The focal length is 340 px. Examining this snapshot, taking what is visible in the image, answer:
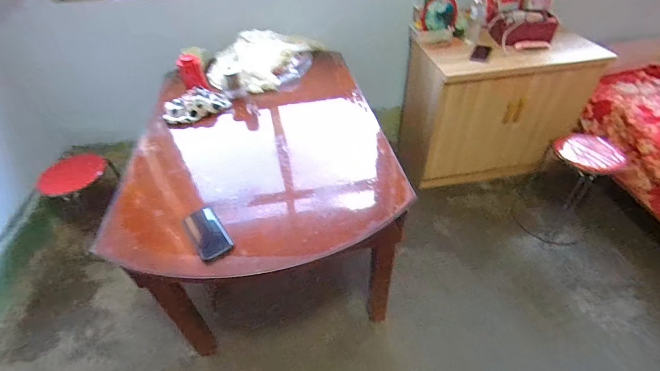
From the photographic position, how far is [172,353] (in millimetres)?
1355

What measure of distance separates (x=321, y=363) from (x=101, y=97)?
198.0 cm

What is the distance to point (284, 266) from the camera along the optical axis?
80.2 cm

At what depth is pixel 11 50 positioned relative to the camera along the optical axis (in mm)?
1664

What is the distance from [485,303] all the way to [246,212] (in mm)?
1127

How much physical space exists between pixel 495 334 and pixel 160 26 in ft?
8.15

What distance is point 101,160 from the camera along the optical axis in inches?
61.04

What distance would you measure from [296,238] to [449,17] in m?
1.38

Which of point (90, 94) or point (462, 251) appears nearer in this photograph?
point (462, 251)

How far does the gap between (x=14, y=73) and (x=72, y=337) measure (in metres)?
1.34

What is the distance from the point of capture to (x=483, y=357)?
54.41 inches

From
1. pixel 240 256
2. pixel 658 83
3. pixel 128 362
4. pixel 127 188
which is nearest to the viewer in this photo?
pixel 240 256

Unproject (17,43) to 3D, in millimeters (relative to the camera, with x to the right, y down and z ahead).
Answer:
(-1549, -702, 1678)

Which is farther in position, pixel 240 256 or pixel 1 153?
pixel 1 153

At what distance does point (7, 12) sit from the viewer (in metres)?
1.61

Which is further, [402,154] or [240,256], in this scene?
[402,154]

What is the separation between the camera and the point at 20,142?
173.2cm

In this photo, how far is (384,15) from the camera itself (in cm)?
172.3

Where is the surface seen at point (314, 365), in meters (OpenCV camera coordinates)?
(-0.062, 0.718, 1.349)

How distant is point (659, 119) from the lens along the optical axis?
148.5 cm

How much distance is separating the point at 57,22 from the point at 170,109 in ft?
3.88

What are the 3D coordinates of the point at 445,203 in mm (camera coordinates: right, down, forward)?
(615, 97, 1803)

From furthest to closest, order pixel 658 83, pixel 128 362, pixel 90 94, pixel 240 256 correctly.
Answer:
pixel 90 94
pixel 658 83
pixel 128 362
pixel 240 256
